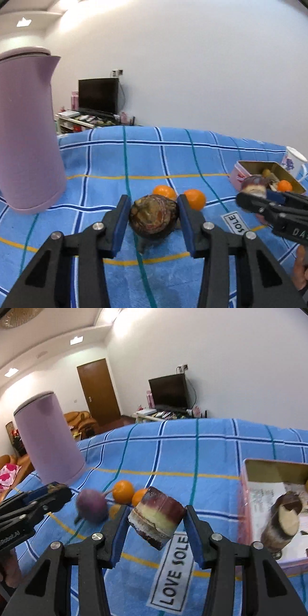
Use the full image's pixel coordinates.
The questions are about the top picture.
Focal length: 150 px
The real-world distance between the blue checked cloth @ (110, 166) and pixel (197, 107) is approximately 126 centimetres.
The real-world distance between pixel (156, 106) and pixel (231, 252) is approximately 157 centimetres.
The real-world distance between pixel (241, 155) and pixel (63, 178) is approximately 44 centimetres.
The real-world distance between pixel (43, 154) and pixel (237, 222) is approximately 31 centimetres.
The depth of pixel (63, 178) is 22 centimetres.
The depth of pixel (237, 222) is 19 centimetres.
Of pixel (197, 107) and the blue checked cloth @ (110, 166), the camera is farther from pixel (197, 107).
